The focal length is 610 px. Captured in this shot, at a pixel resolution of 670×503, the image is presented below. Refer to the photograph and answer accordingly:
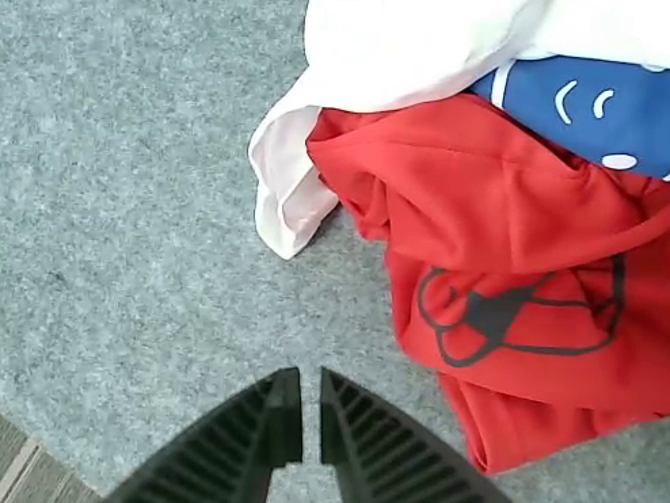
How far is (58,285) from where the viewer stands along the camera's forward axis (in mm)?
312

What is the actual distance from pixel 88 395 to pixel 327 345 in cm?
12.5

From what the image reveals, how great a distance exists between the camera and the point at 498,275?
232mm

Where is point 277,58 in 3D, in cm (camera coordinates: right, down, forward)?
(-2.7, -9.1, 29.6)

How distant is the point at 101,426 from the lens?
0.990 ft

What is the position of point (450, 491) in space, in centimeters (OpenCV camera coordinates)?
(1.8, 3.6, 9.2)

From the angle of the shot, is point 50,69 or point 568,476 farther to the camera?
point 50,69

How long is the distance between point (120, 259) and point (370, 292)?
127 millimetres

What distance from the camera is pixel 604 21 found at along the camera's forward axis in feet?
0.696

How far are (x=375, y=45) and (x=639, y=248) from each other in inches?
4.94

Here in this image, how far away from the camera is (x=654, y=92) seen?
0.217 meters

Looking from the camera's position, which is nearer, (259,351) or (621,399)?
(621,399)

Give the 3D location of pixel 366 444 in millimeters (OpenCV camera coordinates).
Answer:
(6, 34, 106)

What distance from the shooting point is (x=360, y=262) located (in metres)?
0.281

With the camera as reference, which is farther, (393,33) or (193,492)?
(393,33)

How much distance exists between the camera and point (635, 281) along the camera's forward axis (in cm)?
23.3

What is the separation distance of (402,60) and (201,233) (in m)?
0.136

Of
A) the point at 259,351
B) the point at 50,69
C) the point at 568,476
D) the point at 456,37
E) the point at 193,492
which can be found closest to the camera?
the point at 193,492

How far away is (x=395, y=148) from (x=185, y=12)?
0.517ft

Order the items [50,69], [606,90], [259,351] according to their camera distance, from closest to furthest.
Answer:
[606,90] < [259,351] < [50,69]

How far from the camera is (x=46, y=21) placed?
1.059 feet

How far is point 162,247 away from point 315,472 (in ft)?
0.429

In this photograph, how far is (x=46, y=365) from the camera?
0.310 meters
